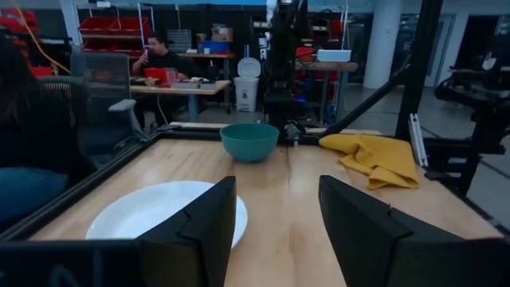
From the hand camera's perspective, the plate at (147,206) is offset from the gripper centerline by 20.0 centimeters down.
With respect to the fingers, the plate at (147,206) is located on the left.
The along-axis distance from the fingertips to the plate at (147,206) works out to 29.4 centimeters.
